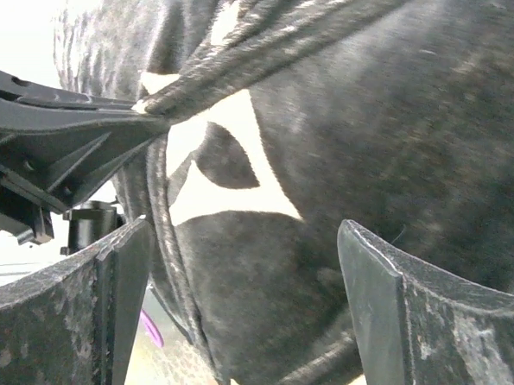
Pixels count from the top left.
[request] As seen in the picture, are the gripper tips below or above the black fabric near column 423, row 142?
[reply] below
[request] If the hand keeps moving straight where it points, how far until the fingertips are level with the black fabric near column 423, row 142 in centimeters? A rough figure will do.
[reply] roughly 3 cm
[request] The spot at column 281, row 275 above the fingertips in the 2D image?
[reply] no
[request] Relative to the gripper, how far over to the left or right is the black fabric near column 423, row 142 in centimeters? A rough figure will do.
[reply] 8 cm to the right
